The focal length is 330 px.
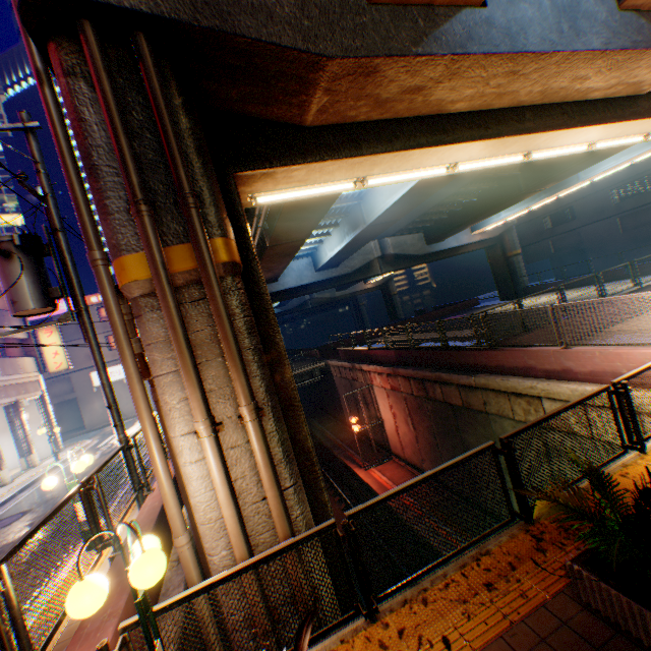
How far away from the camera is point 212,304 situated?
3979 mm

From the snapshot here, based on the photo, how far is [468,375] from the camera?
11992 mm

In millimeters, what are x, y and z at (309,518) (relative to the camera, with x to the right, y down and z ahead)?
(-222, 2716, 4586)

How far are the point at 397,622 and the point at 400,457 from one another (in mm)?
17744

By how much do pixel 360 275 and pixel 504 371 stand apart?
797 inches

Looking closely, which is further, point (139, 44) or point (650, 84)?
point (650, 84)

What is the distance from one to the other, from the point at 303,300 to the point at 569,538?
5048 centimetres

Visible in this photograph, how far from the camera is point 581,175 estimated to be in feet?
72.3

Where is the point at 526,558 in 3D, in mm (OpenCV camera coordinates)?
(2452, 2849, 3973)

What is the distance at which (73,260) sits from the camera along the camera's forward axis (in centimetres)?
734

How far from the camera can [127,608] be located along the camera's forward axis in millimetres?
4062

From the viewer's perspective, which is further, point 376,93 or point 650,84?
point 650,84

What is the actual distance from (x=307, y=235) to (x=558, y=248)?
39.1m

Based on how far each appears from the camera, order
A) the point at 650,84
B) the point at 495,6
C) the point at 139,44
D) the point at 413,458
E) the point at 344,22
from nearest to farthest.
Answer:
the point at 139,44
the point at 344,22
the point at 495,6
the point at 650,84
the point at 413,458

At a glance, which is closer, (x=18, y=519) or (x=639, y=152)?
(x=18, y=519)

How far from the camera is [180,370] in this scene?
152 inches

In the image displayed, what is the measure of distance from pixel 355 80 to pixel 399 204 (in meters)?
10.8

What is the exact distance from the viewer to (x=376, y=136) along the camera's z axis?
6.11 m

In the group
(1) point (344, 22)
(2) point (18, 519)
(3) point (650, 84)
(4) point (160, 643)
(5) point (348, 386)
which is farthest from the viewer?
(5) point (348, 386)

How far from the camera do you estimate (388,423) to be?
20.6m

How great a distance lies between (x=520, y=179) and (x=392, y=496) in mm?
22865

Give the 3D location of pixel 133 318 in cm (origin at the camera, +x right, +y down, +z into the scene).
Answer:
(-277, -10, 470)

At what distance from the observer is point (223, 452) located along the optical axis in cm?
393
